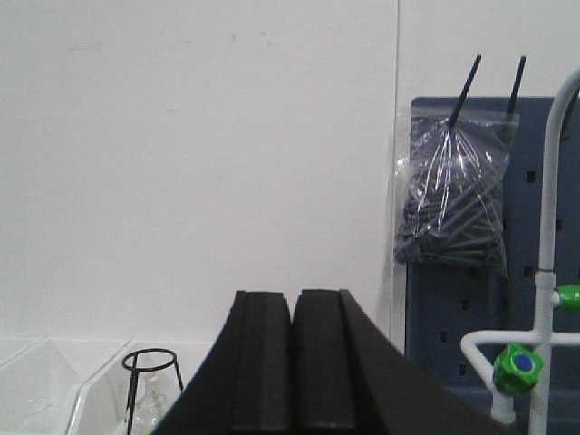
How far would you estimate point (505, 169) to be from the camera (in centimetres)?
73.0

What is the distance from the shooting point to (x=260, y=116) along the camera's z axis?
793mm

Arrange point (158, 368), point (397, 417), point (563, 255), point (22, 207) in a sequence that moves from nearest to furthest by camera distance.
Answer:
1. point (397, 417)
2. point (158, 368)
3. point (563, 255)
4. point (22, 207)

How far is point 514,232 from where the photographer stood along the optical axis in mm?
753

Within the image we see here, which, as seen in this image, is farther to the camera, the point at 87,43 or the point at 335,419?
the point at 87,43

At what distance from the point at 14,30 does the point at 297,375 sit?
93.4 centimetres

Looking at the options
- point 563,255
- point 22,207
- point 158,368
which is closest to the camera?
point 158,368

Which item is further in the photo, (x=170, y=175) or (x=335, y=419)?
(x=170, y=175)

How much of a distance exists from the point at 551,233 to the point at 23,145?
0.869m

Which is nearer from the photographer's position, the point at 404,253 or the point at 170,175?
the point at 404,253

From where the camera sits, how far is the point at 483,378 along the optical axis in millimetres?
529

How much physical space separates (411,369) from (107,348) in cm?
84.0

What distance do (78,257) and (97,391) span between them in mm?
256

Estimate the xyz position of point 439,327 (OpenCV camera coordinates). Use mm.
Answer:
(253, 210, 764)

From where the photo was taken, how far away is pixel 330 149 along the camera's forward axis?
791 millimetres

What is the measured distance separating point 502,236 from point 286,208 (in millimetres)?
350

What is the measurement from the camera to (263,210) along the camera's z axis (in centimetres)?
80.0

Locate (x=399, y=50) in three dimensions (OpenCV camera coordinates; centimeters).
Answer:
(18.8, -26.4, 78.0)

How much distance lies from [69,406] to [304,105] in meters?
0.582

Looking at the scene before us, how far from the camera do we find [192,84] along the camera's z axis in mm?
795

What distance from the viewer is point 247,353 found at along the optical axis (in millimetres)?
88

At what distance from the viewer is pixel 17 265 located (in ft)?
2.695

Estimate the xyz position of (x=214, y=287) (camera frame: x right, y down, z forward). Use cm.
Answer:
(-13.6, 15.2, 80.9)
